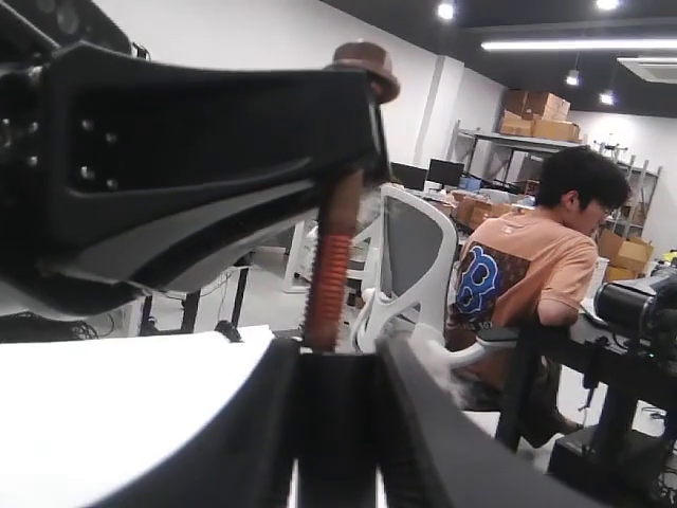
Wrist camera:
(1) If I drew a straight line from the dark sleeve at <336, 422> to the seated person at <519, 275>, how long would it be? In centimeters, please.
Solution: 152.4 centimeters.
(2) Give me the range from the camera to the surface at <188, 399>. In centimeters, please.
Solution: 62.1 centimeters.
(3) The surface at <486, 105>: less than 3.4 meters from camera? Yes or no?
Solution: No.
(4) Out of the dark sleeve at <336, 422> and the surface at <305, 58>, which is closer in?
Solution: The dark sleeve at <336, 422>.
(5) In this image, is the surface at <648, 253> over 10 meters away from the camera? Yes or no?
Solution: No.
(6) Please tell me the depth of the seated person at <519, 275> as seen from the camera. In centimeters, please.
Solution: 152.9 centimeters.
